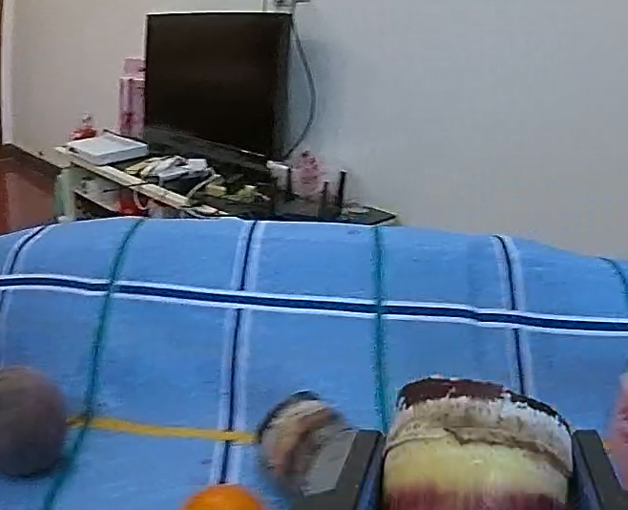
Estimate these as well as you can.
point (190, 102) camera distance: 1.99 m
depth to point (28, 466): 0.23 m
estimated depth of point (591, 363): 0.30 m
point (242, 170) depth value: 1.79 m
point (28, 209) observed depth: 3.05 m
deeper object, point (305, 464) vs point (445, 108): Point (445, 108)
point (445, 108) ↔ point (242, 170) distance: 0.65 m
